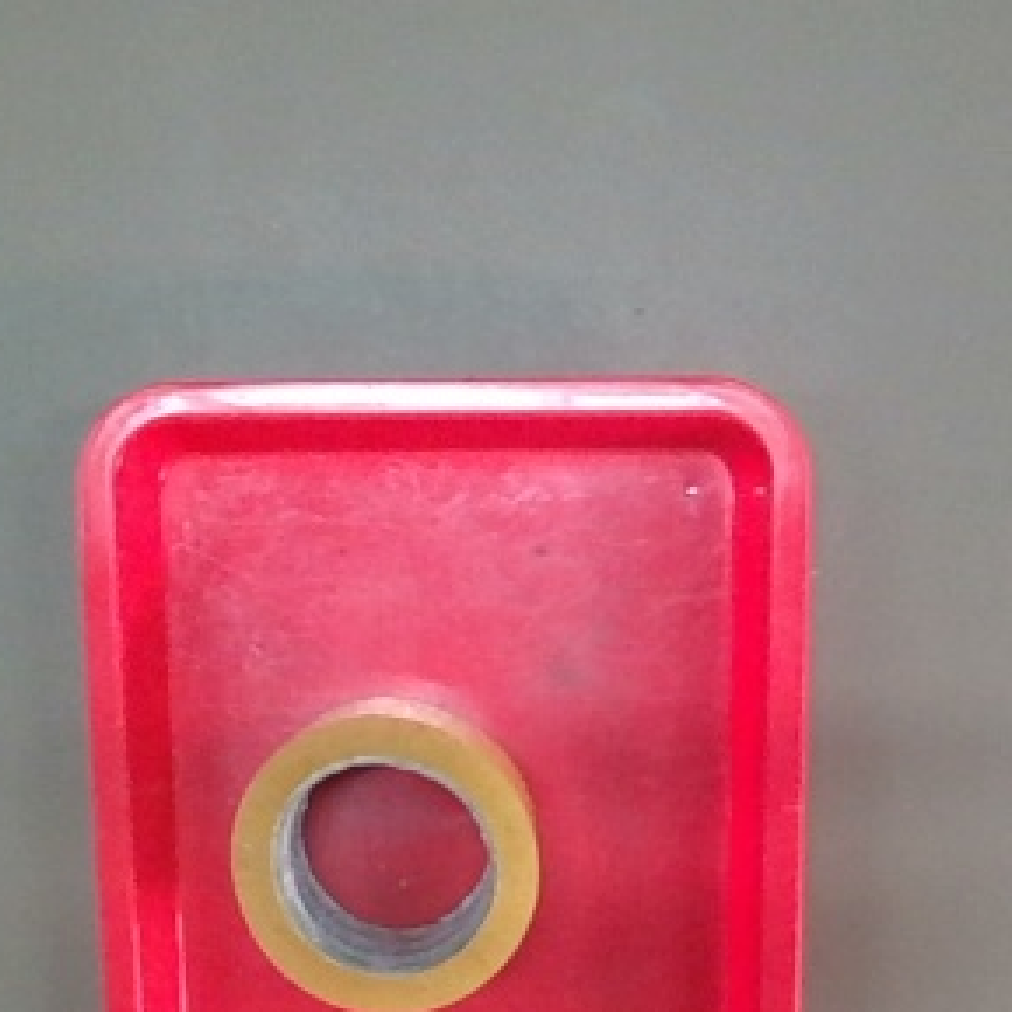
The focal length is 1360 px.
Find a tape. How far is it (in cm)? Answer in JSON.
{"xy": [362, 964], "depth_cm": 50.1}
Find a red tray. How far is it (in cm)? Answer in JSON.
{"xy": [551, 576], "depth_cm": 52.1}
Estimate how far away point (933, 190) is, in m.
0.500
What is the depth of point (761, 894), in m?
0.512
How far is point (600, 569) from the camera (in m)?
0.520
